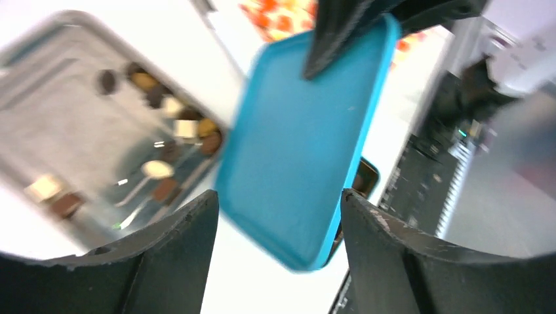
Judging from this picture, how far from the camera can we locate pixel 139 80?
0.444 m

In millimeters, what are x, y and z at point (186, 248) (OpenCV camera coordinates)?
(-33, 31, 96)

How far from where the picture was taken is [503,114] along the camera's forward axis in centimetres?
59.8

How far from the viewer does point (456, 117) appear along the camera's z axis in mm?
510

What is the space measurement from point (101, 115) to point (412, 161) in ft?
1.734

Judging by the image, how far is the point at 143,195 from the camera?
0.414 m

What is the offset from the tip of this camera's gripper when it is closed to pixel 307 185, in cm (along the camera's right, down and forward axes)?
(1.9, 0.0, 4.3)

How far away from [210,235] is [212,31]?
1.546 feet

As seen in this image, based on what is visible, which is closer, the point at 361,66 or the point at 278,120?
the point at 361,66

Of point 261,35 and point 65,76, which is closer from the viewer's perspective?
point 65,76

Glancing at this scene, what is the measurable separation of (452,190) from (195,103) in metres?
0.483

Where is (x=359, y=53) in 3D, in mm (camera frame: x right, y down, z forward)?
(53, -72, 194)

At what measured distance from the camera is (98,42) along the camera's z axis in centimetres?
45.6

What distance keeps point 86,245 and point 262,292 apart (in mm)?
250

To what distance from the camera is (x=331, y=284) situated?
439 millimetres

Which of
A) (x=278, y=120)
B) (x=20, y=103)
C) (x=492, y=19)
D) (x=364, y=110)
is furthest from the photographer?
(x=492, y=19)

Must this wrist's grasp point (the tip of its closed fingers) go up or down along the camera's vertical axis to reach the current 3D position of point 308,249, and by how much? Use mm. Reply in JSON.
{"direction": "down", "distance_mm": 38}

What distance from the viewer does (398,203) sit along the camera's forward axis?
1.627 feet

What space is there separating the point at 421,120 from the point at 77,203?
0.590 m

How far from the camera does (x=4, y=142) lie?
1.288 ft

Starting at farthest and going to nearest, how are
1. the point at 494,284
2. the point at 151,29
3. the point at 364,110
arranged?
the point at 151,29 > the point at 364,110 > the point at 494,284

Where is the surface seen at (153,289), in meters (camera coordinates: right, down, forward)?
(-0.033, 0.033, 0.072)

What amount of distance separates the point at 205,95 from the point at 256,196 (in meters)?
0.299

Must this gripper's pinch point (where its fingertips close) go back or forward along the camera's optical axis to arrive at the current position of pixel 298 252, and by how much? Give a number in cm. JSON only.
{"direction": "forward", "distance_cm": 3.0}

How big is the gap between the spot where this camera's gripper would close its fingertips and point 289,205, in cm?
5.3

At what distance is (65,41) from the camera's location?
44.6 cm

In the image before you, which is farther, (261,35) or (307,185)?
(261,35)
